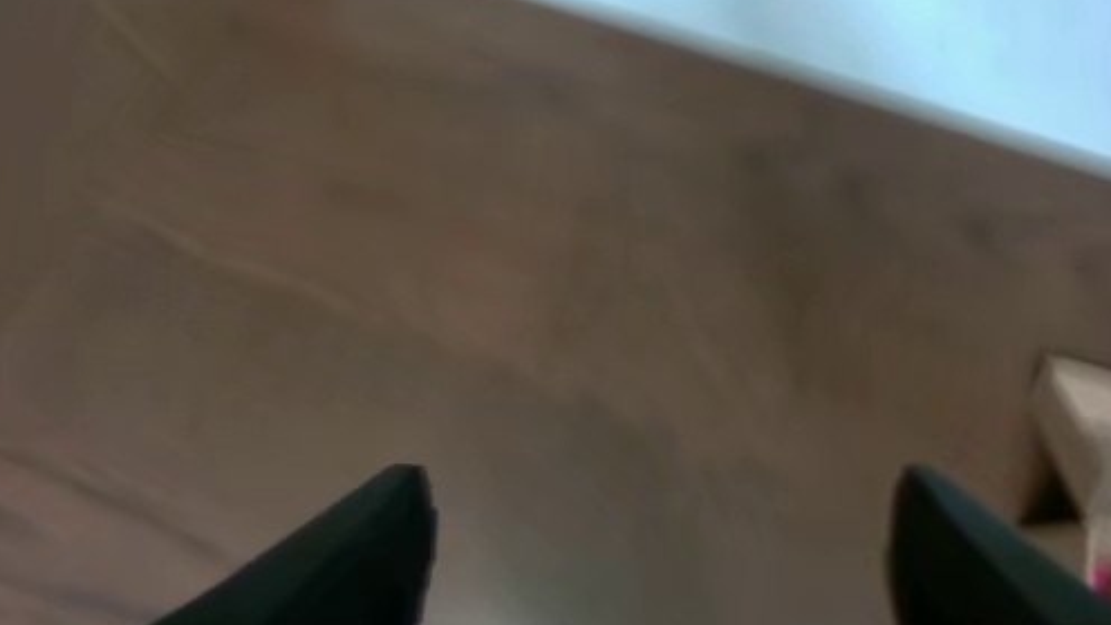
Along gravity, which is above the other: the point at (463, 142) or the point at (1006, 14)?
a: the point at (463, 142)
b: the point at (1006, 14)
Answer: b: the point at (1006, 14)
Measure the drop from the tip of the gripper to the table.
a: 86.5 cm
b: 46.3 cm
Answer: b: 46.3 cm
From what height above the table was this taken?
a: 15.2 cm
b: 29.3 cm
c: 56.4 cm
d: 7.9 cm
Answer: c: 56.4 cm
